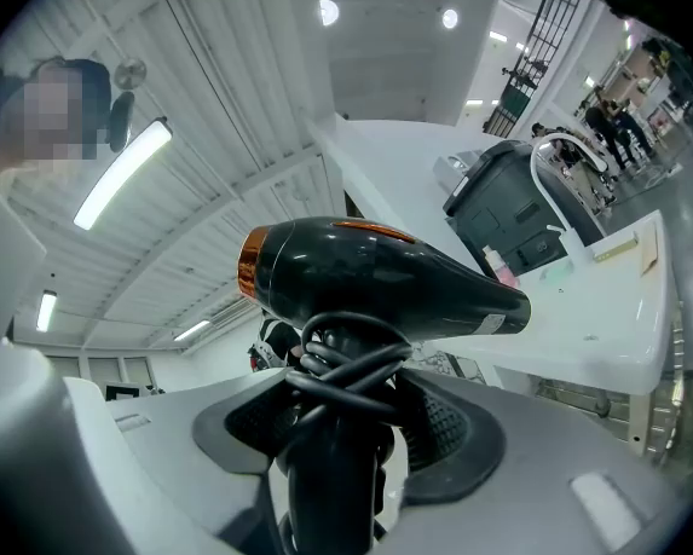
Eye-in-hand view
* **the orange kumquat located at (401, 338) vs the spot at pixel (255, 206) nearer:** Can't see any orange kumquat
* **the spot at pixel (221, 192) distance from viewpoint (m):** 1.75
* **hair dryer (x, y):** (369, 281)
* **the spot at pixel (321, 168) z-depth (m):** 1.99
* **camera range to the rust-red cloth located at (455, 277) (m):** Can't see any rust-red cloth
